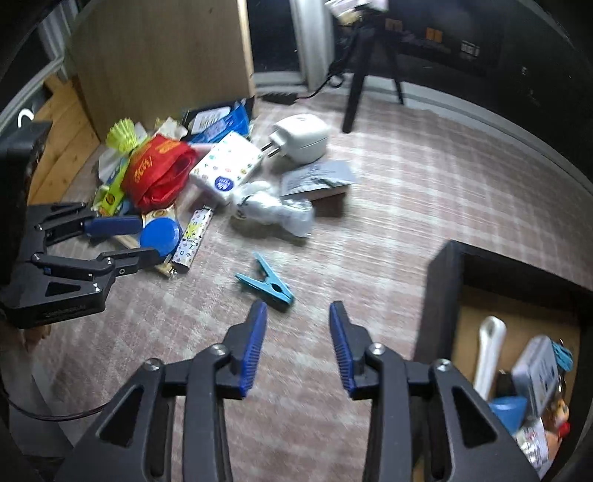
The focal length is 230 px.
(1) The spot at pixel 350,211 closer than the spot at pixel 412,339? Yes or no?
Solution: no
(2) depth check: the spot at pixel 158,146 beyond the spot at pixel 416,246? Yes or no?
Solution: yes
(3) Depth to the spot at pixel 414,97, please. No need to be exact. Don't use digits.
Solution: three hundred six millimetres
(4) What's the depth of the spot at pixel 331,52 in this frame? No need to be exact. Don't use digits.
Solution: two hundred eighty-nine millimetres
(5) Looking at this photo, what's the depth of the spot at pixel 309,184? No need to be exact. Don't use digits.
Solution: two hundred two millimetres
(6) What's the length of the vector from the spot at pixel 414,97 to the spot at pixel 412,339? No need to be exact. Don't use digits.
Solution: three hundred ninety-three millimetres
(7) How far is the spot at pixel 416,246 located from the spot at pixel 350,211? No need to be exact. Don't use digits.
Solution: seventy-three millimetres
